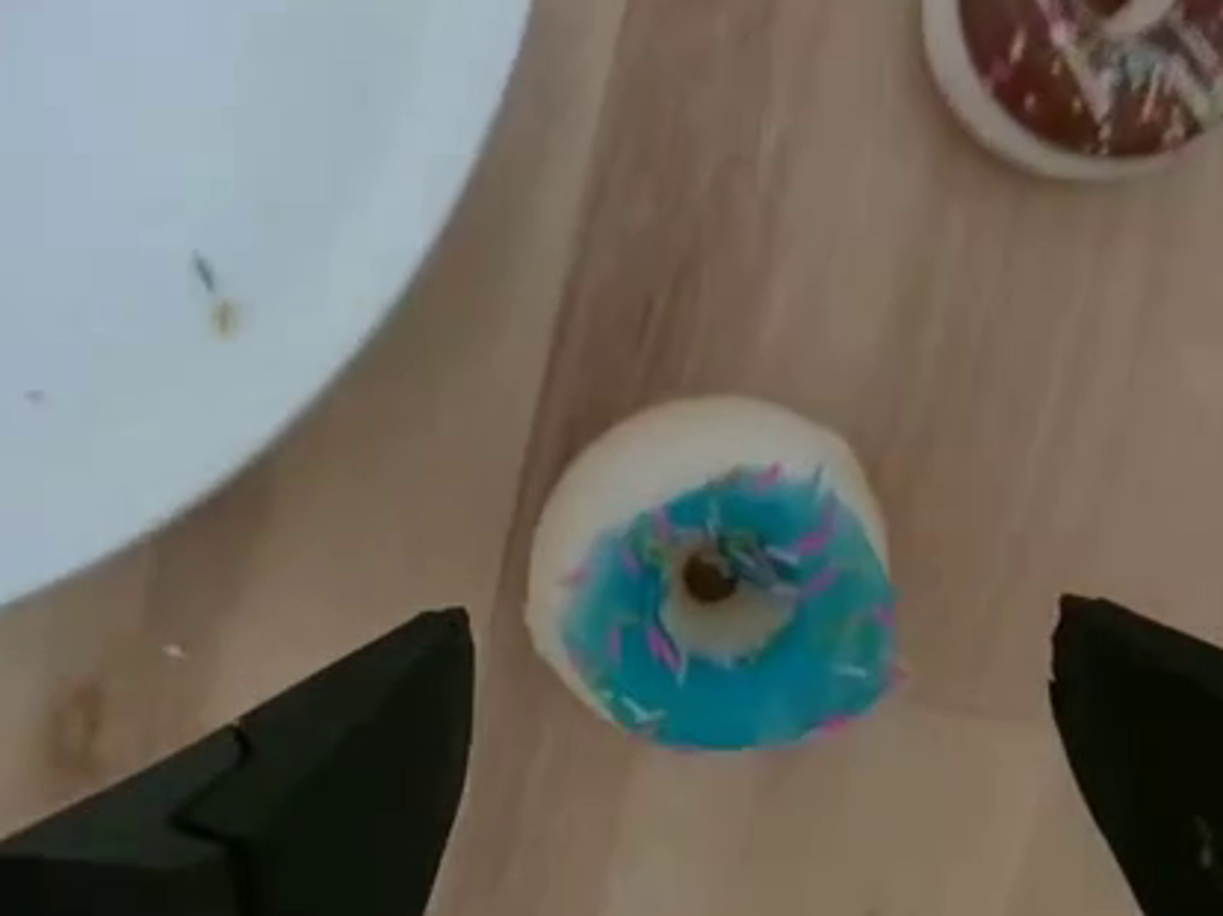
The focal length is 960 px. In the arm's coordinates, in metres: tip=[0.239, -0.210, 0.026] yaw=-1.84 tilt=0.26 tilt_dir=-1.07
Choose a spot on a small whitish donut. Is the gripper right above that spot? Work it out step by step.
Small whitish donut: pixel (707, 571)
Where the gripper would land: (719, 581)
Gap right in the picture ≈ -0.001 m
Gap up in the picture ≈ 0.001 m
Picture right, in the arm's axes = (cos(yaw), sin(yaw)) = (cos(-1.84), sin(-1.84)) = (-0.266, -0.964)
Picture up, in the arm's axes = (-sin(yaw), cos(yaw)) = (0.964, -0.266)
Move = gap right * picture right + gap up * picture up = -0.001 * (-0.266, -0.964) + 0.001 * (0.964, -0.266) = (0.001, 0.001) m
New position = tip + move = (0.239, -0.210) + (0.001, 0.001) = (0.240, -0.209) m
Length of the move = sqrt(0.001^2 + 0.001^2) = 0.001 m
Lined up (within 0.02 m)? 0.001 < 0.02, so yes
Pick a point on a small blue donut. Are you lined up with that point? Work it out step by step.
Small blue donut: pixel (772, 521)
Where the gripper would land: (719, 581)
Gap right in the picture ≈ 0.007 m
Gap up in the picture ≈ 0.008 m
Picture right, in the arm's axes = (cos(yaw), sin(yaw)) = (cos(-1.84), sin(-1.84)) = (-0.266, -0.964)
Picture up, in the arm's axes = (-sin(yaw), cos(yaw)) = (0.964, -0.266)
Move = gap right * picture right + gap up * picture up = 0.007 * (-0.266, -0.964) + 0.008 * (0.964, -0.266) = (0.006, -0.009) m
New position = tip + move = (0.239, -0.210) + (0.006, -0.009) = (0.245, -0.219) m
Length of the move = sqrt(0.006^2 + (-0.009)^2) = 0.011 m
Lined up (within 0.02 m)? 0.011 < 0.02, so yes
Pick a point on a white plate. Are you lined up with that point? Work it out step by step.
White plate: pixel (45, 104)
Where the gripper would land: (719, 581)
Gap right in the picture ≈ -0.079 m
Gap up in the picture ≈ 0.059 m
Picture right, in the arm's axes = (cos(yaw), sin(yaw)) = (cos(-1.84), sin(-1.84)) = (-0.266, -0.964)
Picture up, in the arm's axes = (-sin(yaw), cos(yaw)) = (0.964, -0.266)
Move = gap right * picture right + gap up * picture up = -0.079 * (-0.266, -0.964) + 0.059 * (0.964, -0.266) = (0.078, 0.060) m
New position = tip + move = (0.239, -0.210) + (0.078, 0.060) = (0.317, -0.150) m
Length of the move = sqrt(0.078^2 + 0.060^2) = 0.098 m
Lined up (within 0.02 m)? 0.098 >= 0.02, so no
